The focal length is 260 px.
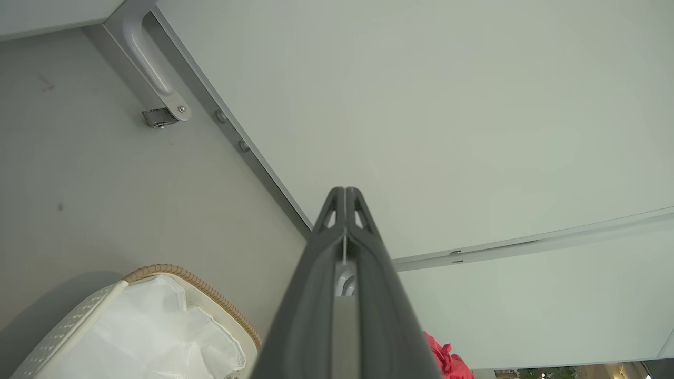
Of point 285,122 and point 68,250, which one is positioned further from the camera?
point 285,122

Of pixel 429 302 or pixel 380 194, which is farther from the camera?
pixel 429 302

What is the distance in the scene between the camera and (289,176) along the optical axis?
2.449ft

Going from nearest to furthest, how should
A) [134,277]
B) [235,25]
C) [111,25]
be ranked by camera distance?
1. [134,277]
2. [111,25]
3. [235,25]

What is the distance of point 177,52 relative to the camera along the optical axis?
2.043 feet

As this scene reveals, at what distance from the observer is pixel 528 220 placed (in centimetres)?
72.2

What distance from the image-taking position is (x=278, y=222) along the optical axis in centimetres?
83.0

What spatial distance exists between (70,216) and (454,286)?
1.092m

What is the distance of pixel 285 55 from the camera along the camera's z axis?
0.545 meters

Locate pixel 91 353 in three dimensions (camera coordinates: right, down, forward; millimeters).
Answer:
(-314, 221, 302)

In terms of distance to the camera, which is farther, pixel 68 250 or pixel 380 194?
pixel 380 194

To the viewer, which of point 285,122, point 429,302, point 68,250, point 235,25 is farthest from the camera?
point 429,302

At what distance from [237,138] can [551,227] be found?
961 mm

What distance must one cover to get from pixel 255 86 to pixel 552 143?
699 mm

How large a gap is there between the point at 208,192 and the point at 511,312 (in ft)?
3.946

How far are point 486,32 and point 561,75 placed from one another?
0.579ft

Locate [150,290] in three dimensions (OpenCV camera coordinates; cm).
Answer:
(-26.0, 15.3, 34.7)

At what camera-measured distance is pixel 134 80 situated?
51.7 cm

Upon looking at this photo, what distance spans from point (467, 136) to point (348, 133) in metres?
0.282

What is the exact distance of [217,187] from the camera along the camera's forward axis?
0.647 meters

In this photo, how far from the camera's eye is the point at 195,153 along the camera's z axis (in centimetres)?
61.5

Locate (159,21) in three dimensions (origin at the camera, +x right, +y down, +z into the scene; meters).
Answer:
(-0.388, -0.349, 0.537)

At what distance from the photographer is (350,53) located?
52.5 centimetres
